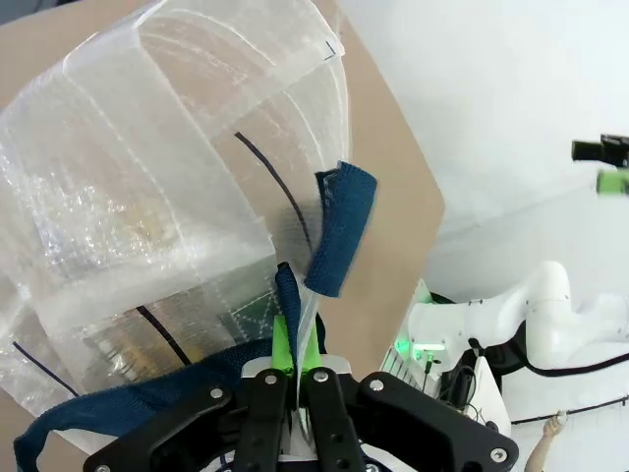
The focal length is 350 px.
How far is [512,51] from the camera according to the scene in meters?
0.91

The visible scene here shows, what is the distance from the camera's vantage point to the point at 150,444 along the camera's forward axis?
0.08m

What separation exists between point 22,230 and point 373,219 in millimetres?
464

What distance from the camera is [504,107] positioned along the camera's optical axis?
105.0 centimetres

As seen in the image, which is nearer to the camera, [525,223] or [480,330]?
[480,330]

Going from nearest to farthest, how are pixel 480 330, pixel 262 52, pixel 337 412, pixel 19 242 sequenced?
pixel 337 412, pixel 19 242, pixel 262 52, pixel 480 330

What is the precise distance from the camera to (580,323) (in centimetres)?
57.8

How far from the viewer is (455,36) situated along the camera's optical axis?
3.141 feet

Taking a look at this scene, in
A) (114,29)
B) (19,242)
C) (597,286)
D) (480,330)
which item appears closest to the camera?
(19,242)

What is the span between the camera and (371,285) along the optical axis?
50.6 cm

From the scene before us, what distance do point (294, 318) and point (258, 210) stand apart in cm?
26.9

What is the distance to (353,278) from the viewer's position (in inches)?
18.79

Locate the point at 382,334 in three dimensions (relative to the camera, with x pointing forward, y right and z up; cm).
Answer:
(50.3, 8.9, -11.8)

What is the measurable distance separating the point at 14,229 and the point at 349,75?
0.57 metres

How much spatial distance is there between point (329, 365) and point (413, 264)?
20.71 inches

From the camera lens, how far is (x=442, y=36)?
97.5 centimetres

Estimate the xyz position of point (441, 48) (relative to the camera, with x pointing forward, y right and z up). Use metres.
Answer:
(1.003, 0.402, 0.686)

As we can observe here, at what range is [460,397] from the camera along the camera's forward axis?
819 millimetres

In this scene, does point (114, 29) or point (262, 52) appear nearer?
point (114, 29)

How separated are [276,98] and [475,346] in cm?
64.9

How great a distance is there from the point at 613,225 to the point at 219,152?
4.870 feet

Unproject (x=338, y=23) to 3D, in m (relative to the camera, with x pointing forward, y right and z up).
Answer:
(0.596, 0.034, 0.454)

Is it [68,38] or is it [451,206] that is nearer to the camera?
[68,38]
